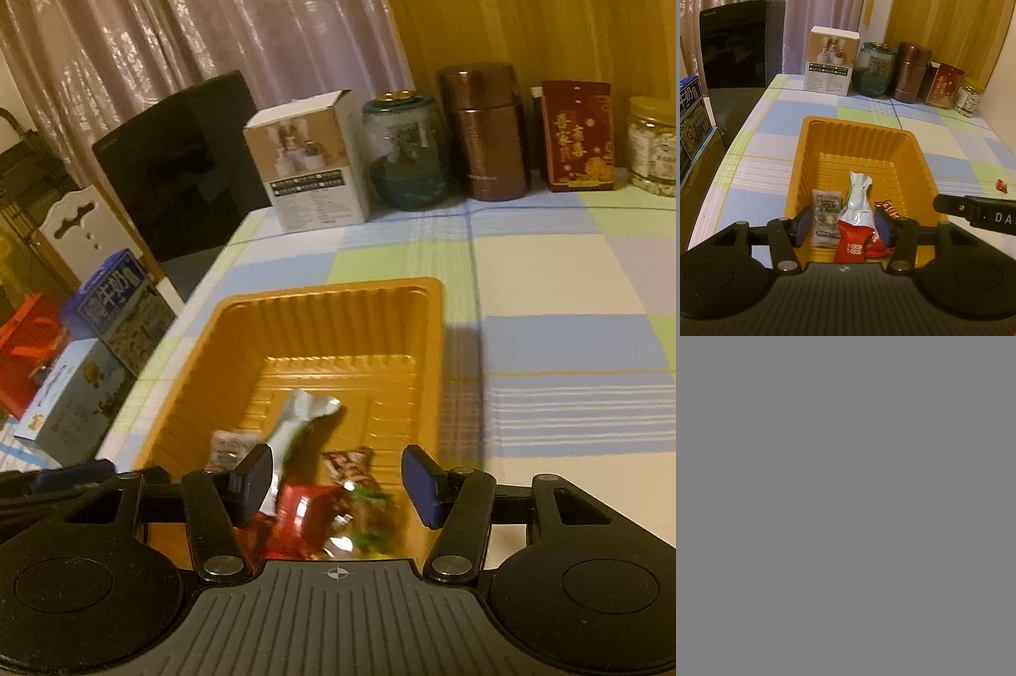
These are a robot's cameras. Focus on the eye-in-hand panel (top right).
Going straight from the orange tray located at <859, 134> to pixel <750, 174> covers 20.8 centimetres.
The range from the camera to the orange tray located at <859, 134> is 35.2 centimetres.
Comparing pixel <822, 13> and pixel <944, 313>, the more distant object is pixel <822, 13>.
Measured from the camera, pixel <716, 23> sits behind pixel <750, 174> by 14.4 centimetres.
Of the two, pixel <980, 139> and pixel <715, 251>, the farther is pixel <980, 139>.
